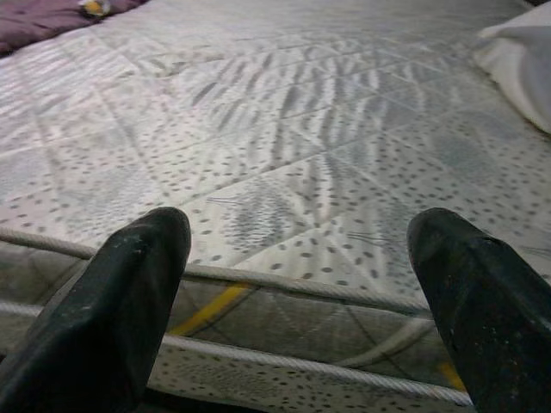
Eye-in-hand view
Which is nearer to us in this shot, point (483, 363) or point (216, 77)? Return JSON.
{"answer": "point (483, 363)"}
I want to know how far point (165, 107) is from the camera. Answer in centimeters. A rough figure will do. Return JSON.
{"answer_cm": 51}
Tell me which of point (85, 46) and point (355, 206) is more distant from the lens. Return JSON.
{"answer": "point (85, 46)"}
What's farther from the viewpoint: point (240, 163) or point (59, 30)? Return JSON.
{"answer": "point (59, 30)"}
